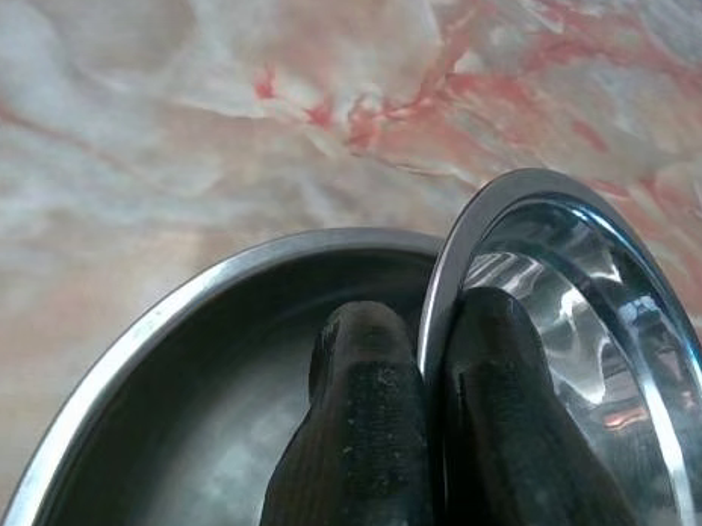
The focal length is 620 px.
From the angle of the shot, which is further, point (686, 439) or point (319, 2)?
point (319, 2)

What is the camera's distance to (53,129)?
0.589 feet

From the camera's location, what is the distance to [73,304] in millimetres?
153

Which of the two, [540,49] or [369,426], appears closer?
[369,426]

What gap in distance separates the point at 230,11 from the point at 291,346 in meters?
0.156

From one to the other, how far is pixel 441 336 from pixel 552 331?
0.319 ft

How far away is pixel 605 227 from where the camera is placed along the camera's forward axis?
0.159 meters

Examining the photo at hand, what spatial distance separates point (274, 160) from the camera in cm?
21.1

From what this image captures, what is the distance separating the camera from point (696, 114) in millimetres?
425

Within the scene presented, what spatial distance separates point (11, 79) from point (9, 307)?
0.249 ft

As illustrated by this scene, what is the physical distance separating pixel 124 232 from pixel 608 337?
145mm

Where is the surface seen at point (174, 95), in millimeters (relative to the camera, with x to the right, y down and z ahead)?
(-58, -55, 208)

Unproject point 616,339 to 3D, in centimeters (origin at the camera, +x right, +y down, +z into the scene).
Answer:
(8.2, 2.3, 18.2)

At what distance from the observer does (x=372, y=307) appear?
0.321 feet

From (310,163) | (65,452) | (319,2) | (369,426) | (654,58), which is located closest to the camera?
(369,426)

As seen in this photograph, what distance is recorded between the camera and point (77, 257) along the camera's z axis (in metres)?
0.160

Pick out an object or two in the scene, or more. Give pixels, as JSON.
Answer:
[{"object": "larger bowl", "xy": [145, 437]}]

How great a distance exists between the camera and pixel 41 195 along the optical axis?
0.545 feet
